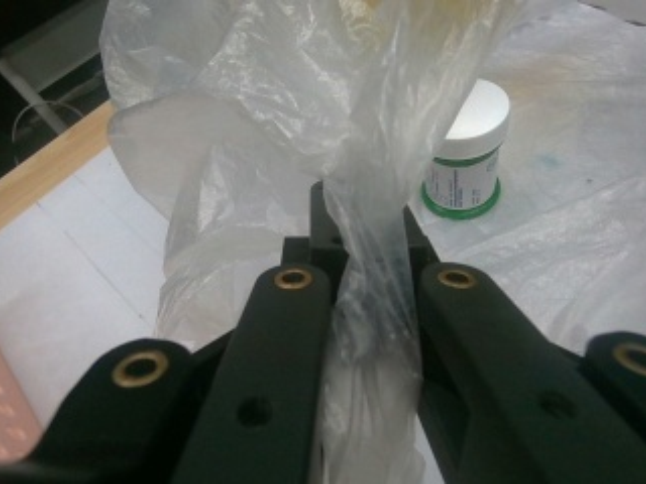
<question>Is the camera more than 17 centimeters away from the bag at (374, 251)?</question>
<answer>No</answer>
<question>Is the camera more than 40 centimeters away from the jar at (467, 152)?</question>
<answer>No</answer>
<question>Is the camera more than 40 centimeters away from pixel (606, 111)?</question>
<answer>No</answer>
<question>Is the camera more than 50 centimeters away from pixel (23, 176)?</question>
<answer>No</answer>
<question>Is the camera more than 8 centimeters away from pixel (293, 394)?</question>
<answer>No</answer>
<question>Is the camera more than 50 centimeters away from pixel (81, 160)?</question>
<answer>No</answer>
